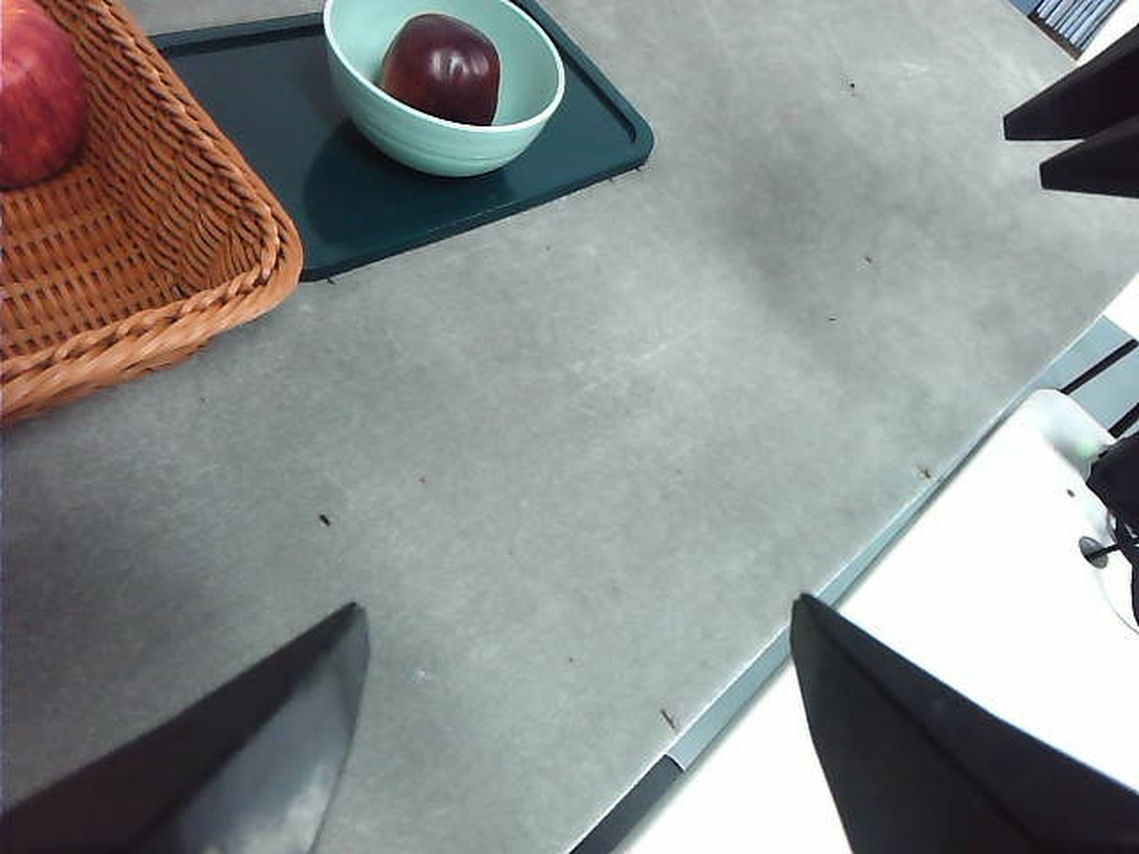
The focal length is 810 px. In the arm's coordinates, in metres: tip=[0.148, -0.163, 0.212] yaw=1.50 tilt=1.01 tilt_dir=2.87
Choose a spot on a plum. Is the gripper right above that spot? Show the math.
Plum: pixel (447, 68)
Going straight down, the gripper lands at: (412, 840)
Gap right in the image ≈ -0.031 m (measured parallel to the ground, though from here the point appears right of the landing spot)
Gap up in the image ≈ 0.325 m
Image right, in the arm's axes = (cos(yaw), sin(yaw)) = (cos(1.50), sin(1.50)) = (0.071, 0.997)
Image up, in the arm's axes = (-sin(yaw), cos(yaw)) = (-0.997, 0.071)
Move = gap right × image right + gap up × image up = -0.031 × (0.071, 0.997) + 0.325 × (-0.997, 0.071) = (-0.326, -0.008) m
New position = tip + move = (0.148, -0.163) + (-0.326, -0.008) = (-0.178, -0.171) m
Distance to move = √((-0.326)² + (-0.008)²) = 0.326 m
Lined up (within 0.02 m)? 0.326 ≥ 0.02, so no
